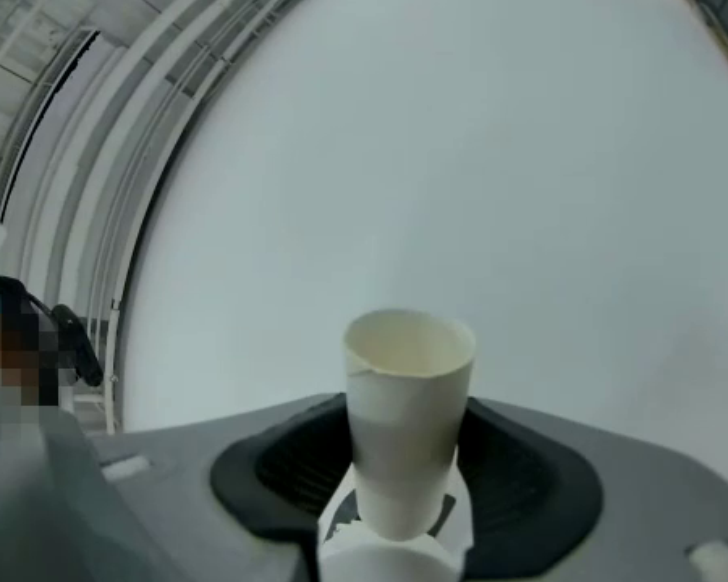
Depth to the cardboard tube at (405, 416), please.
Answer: 83 millimeters
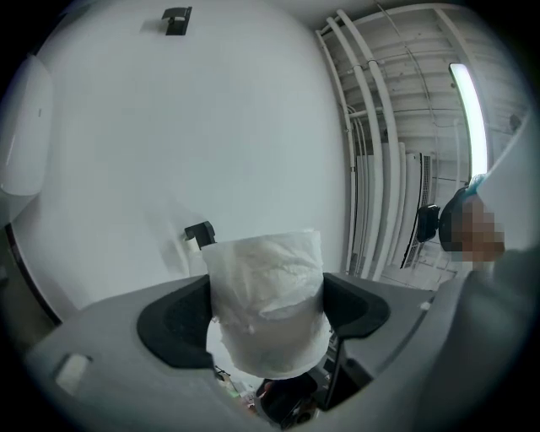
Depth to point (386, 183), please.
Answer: 1049 millimeters
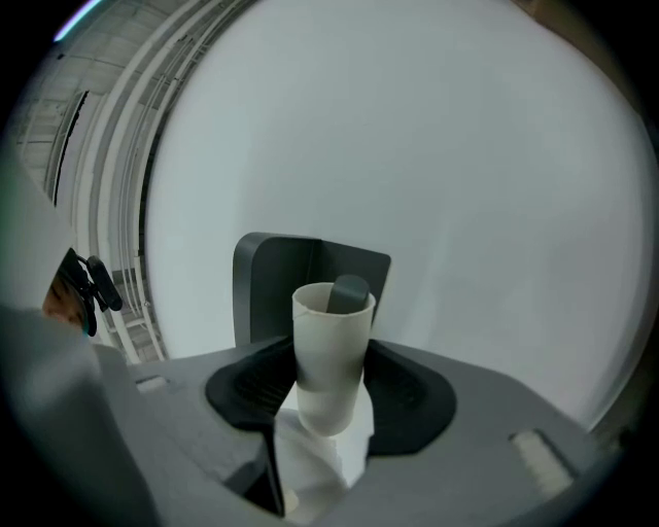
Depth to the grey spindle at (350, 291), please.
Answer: 97 millimeters
